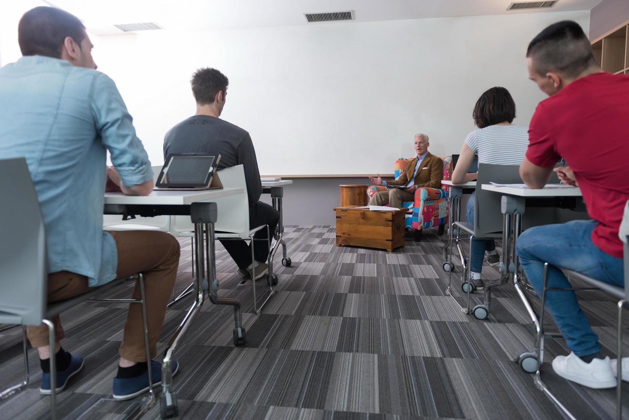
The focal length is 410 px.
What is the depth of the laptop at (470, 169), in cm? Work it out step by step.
Opposite edges: (451, 163), (478, 163)
Actual span ≈ 17.0 cm
Apparent span = 478 − 451 = 27 px
Depth = focal length × actual span ÷ apparent span = 410 × 17.0 ÷ 27 = 258.1 cm
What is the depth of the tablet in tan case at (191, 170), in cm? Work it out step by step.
Opposite edges: (160, 171), (216, 171)
Actual span ≈ 20.9 cm
Apparent span = 216 − 160 = 56 px
Depth = focal length × actual span ÷ apparent span = 410 × 20.9 ÷ 56 = 153.0 cm
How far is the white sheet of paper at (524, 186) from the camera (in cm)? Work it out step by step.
Opposite edges: (491, 185), (574, 187)
Actual span ≈ 31.7 cm
Apparent span = √((574 − 491)² + (187 − 185)²) = 83 px
Depth = focal length × actual span ÷ apparent span = 410 × 31.7 ÷ 83 = 156.6 cm
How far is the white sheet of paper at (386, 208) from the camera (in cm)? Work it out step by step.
Opposite edges: (368, 208), (400, 209)
Actual span ≈ 31.1 cm
Apparent span = √((400 − 368)² + (209 − 208)²) = 32 px
Depth = focal length × actual span ÷ apparent span = 410 × 31.1 ÷ 32 = 398.5 cm
